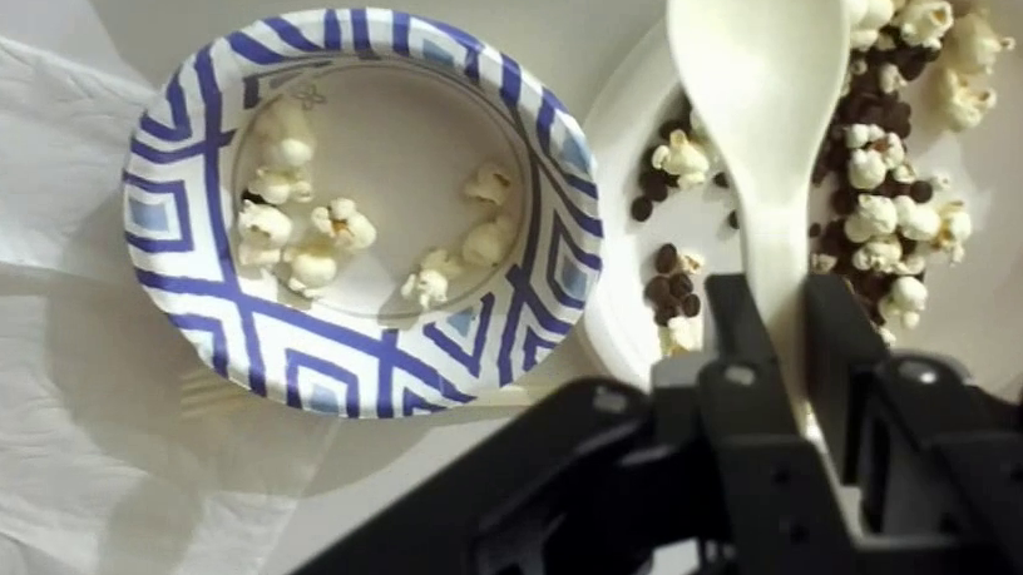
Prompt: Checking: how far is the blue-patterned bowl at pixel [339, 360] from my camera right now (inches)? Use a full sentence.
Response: Along the camera's viewing axis, the blue-patterned bowl at pixel [339, 360] is 13.2 in out.

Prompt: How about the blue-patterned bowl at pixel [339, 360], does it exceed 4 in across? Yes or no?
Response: yes

